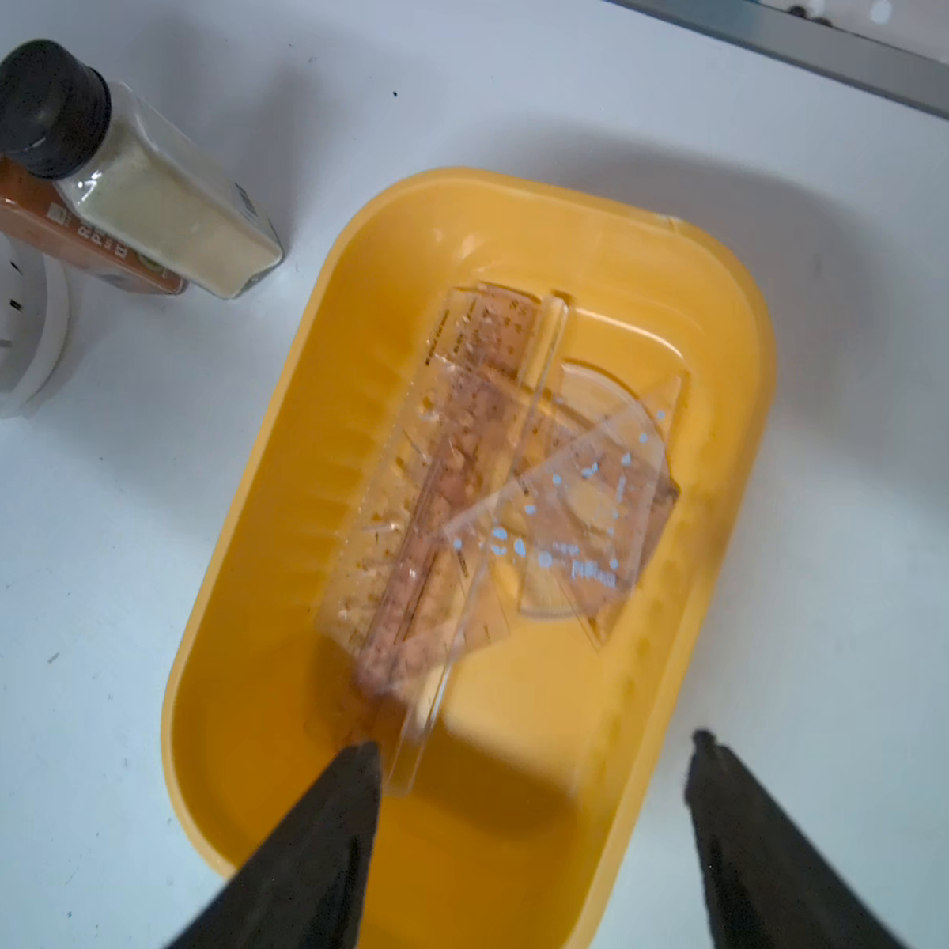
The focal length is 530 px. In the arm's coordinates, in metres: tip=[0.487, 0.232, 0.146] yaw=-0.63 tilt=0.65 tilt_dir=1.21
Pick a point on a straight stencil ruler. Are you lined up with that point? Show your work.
Straight stencil ruler: pixel (425, 509)
Where the gripper would land, going straight down: (592, 655)
Gap right in the picture ≈ -0.071 m
Gap up in the picture ≈ 0.057 m
Picture right, in the arm's axes = (cos(yaw), sin(yaw)) = (cos(-0.63), sin(-0.63)) = (0.808, -0.589)
Picture up, in the arm's axes = (-sin(yaw), cos(yaw)) = (0.589, 0.808)
Move = gap right × picture right + gap up × picture up = -0.071 × (0.808, -0.589) + 0.057 × (0.589, 0.808) = (-0.024, 0.088) m
Target = tip + move = (0.487, 0.232) + (-0.024, 0.088) = (0.463, 0.320) m
Distance to move = √((-0.024)² + 0.088²) = 0.091 m
Lined up (within 0.02 m)? 0.091 ≥ 0.02, so no
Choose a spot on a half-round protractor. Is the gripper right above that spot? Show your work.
Half-round protractor: pixel (597, 402)
Where the gripper would land, going straight down: (592, 655)
Gap right in the picture ≈ 0.004 m
Gap up in the picture ≈ 0.098 m
Picture right, in the arm's axes = (cos(yaw), sin(yaw)) = (cos(-0.63), sin(-0.63)) = (0.808, -0.589)
Picture up, in the arm's axes = (-sin(yaw), cos(yaw)) = (0.589, 0.808)
Move = gap right × picture right + gap up × picture up = 0.004 × (0.808, -0.589) + 0.098 × (0.589, 0.808) = (0.061, 0.077) m
Target = tip + move = (0.487, 0.232) + (0.061, 0.077) = (0.548, 0.309) m
Distance to move = √(0.061² + 0.077²) = 0.098 m
Lined up (within 0.02 m)? 0.098 ≥ 0.02, so no
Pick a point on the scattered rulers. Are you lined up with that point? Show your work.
Scattered rulers: pixel (491, 461)
Where the gripper would land, going straight down: (592, 655)
Gap right in the picture ≈ -0.042 m
Gap up in the picture ≈ 0.076 m
Picture right, in the arm's axes = (cos(yaw), sin(yaw)) = (cos(-0.63), sin(-0.63)) = (0.808, -0.589)
Picture up, in the arm's axes = (-sin(yaw), cos(yaw)) = (0.589, 0.808)
Move = gap right × picture right + gap up × picture up = -0.042 × (0.808, -0.589) + 0.076 × (0.589, 0.808) = (0.011, 0.086) m
Target = tip + move = (0.487, 0.232) + (0.011, 0.086) = (0.498, 0.318) m
Distance to move = √(0.011² + 0.086²) = 0.087 m
Lined up (within 0.02 m)? 0.087 ≥ 0.02, so no
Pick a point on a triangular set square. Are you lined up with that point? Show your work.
Triangular set square: pixel (556, 526)
Where the gripper would land, going straight down: (592, 655)
Gap right in the picture ≈ -0.014 m
Gap up in the picture ≈ 0.049 m
Picture right, in the arm's axes = (cos(yaw), sin(yaw)) = (cos(-0.63), sin(-0.63)) = (0.808, -0.589)
Picture up, in the arm's axes = (-sin(yaw), cos(yaw)) = (0.589, 0.808)
Move = gap right × picture right + gap up × picture up = -0.014 × (0.808, -0.589) + 0.049 × (0.589, 0.808) = (0.018, 0.048) m
Target = tip + move = (0.487, 0.232) + (0.018, 0.048) = (0.505, 0.280) m
Distance to move = √(0.018² + 0.048²) = 0.051 m
Lined up (within 0.02 m)? 0.051 ≥ 0.02, so no
